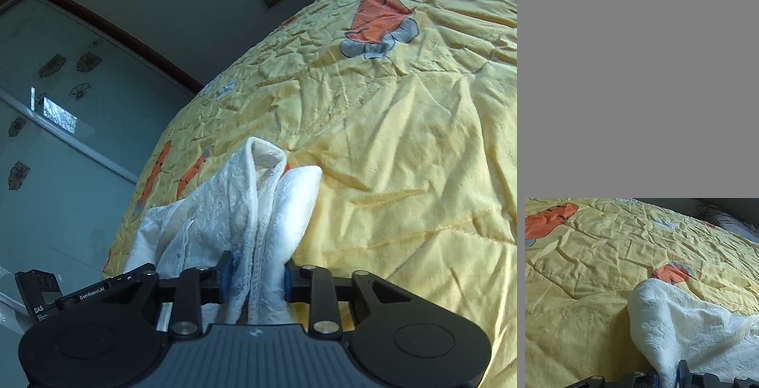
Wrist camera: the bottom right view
| the white textured pants @ (695, 327)/the spot at pixel (657, 242) farther from lens | the spot at pixel (657, 242) |
| line length the white textured pants @ (695, 327) to the spot at pixel (574, 220) | 30.6cm |
| range offset the spot at pixel (574, 220) behind the spot at pixel (647, 341) | 20.3cm |
| the spot at pixel (543, 297) camera depth | 18.6cm |
| the spot at pixel (537, 340) distance from lens | 14.8cm |
| camera-to-spot at pixel (617, 212) distance | 43.7cm |
| distance the spot at pixel (657, 242) to the spot at pixel (543, 297) | 24.1cm |
| depth at the spot at pixel (715, 235) | 52.6cm |
